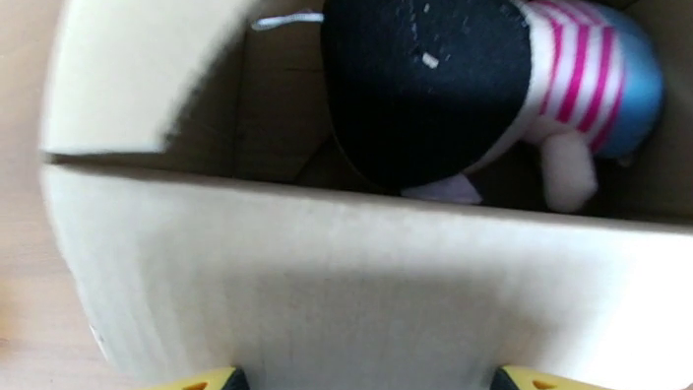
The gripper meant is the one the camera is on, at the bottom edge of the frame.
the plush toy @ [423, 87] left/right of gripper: right
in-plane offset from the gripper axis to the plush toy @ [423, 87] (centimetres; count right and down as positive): [1.5, -4.9]
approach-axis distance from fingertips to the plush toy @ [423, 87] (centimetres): 7.8
